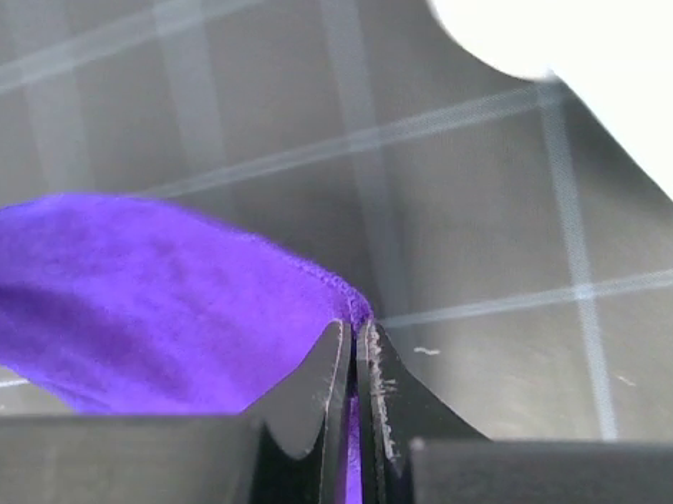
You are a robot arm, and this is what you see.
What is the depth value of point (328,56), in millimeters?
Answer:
about 343 mm
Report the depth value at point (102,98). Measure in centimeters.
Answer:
about 40.0 cm
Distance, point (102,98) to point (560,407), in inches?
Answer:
about 14.2 in
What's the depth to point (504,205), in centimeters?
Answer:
about 31.2 cm
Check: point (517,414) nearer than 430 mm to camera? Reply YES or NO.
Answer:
YES
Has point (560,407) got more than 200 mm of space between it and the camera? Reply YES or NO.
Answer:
YES
